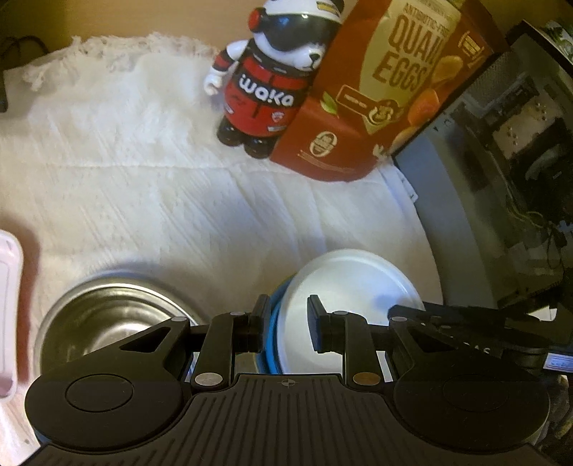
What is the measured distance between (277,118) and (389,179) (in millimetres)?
273

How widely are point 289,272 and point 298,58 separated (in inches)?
9.72

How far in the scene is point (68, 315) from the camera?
15.9 centimetres

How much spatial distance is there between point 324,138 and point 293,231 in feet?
0.427

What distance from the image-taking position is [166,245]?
0.906 ft

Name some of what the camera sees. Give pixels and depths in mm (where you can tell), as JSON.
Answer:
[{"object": "red quail-egg bag", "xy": [387, 89], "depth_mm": 254}, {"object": "steel bowl", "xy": [111, 319], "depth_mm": 205}, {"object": "white bowl", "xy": [353, 287]}, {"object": "blue-rimmed dish", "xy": [274, 323]}]

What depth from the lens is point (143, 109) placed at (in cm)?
28.8

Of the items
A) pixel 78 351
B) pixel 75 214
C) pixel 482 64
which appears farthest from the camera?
pixel 482 64

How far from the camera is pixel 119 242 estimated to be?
0.251m

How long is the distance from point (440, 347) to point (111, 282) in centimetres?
22.9

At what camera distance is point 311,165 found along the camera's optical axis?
0.385m

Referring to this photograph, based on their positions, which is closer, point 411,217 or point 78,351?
point 78,351

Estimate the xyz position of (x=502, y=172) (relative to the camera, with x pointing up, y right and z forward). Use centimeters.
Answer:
(9.6, 32.5, 30.8)

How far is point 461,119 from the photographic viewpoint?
38.9 cm

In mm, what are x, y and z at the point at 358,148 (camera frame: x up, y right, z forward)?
(118, 91, 344)

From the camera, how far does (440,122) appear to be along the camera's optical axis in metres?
0.434

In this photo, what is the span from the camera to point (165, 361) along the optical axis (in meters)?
0.064

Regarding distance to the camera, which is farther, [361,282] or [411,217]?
[411,217]
